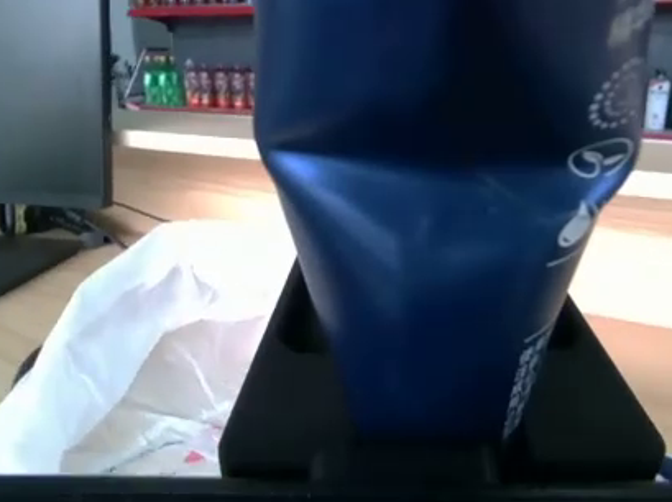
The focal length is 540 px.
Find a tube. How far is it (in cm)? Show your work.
Pixel: (455, 161)
Edge pixels: (271, 177), (626, 177)
Apparent span = 626 - 271 = 355 px
Physical span: about 3.5 cm
Distance from the camera = focal length * physical span / apparent span = 540 * 3.5 / 355 = 5.3 cm
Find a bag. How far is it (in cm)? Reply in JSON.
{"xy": [160, 343], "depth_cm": 44.3}
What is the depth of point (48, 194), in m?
0.57
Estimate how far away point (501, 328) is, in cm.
5.7
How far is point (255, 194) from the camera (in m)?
0.66
